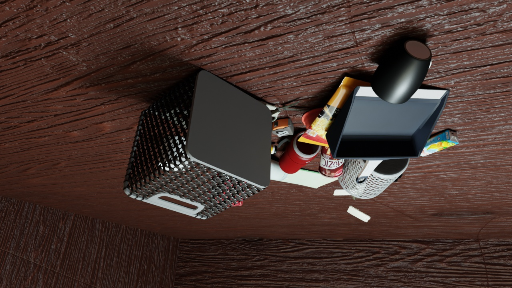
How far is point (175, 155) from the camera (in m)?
1.146
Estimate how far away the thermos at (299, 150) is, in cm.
111.8
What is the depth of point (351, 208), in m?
1.228
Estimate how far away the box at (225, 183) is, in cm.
133.6
